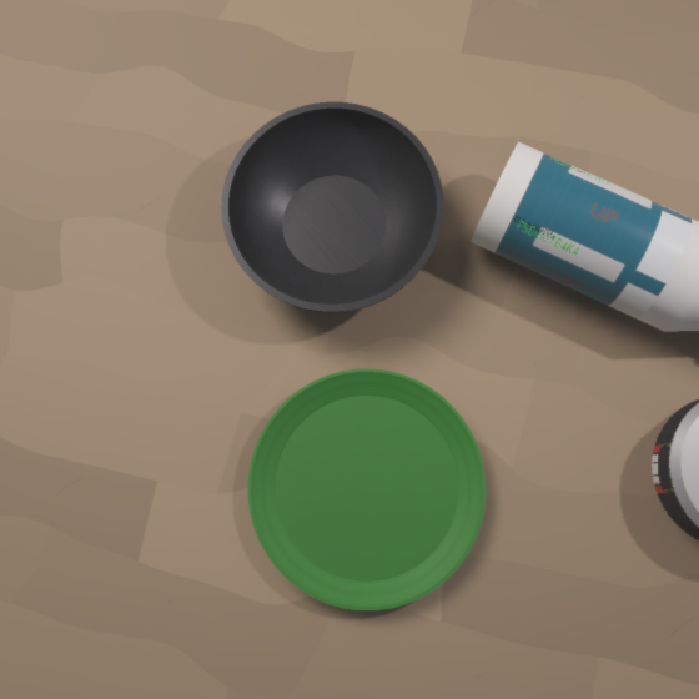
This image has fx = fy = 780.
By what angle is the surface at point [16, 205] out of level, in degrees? 0
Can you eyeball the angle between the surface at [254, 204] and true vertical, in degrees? 47
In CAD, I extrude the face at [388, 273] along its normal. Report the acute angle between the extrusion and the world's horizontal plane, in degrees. 47
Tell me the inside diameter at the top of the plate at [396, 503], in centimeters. 12.7
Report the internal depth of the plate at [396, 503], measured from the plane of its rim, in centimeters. 0.7
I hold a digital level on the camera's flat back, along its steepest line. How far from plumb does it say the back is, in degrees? 78
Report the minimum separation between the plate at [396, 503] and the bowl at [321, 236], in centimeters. 3.5
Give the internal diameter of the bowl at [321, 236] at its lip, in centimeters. 11.6
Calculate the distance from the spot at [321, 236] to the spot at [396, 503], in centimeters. 16.1
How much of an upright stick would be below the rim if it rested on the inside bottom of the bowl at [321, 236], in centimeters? 3.2
